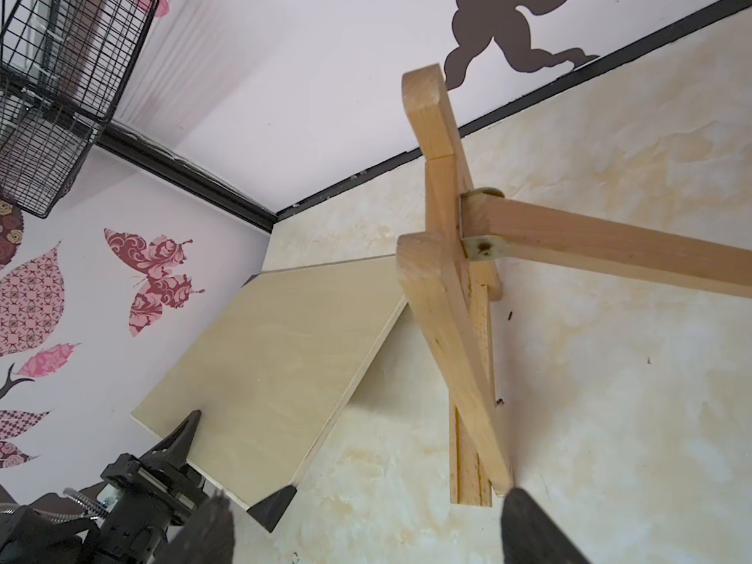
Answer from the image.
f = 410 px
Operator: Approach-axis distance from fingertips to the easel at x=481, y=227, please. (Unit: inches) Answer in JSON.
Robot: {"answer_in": 3.7}
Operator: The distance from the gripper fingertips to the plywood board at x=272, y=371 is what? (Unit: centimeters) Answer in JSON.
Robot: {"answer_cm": 40.0}
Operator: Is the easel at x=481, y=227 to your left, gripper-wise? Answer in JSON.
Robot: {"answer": false}
